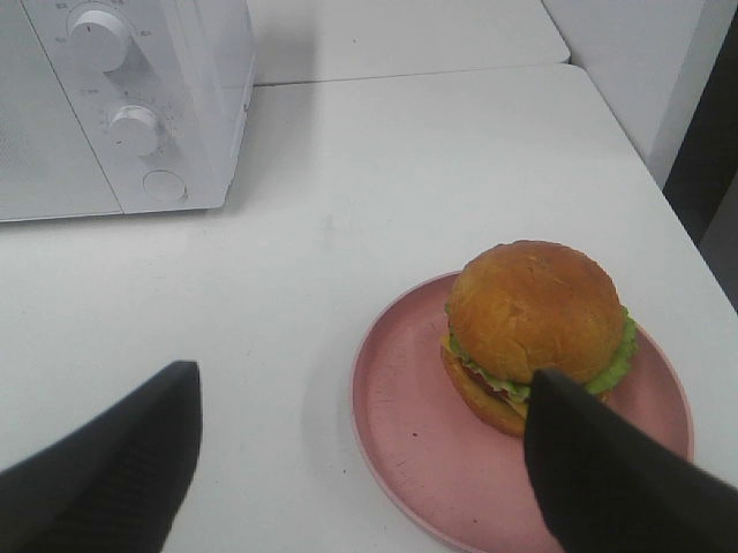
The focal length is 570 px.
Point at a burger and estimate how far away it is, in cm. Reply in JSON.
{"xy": [529, 307], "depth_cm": 32.3}
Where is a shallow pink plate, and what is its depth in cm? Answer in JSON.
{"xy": [405, 402], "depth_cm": 39.0}
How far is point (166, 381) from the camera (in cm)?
10.1
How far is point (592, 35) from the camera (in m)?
0.639
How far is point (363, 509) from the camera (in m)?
0.349
